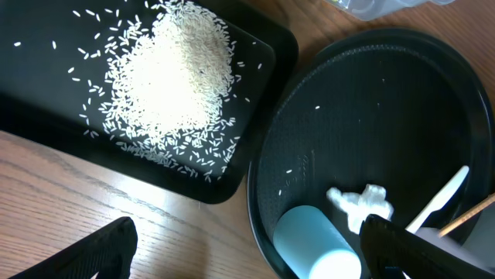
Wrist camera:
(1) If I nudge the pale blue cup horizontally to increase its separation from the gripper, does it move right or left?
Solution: right
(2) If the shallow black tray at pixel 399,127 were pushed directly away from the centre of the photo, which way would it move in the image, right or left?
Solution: right
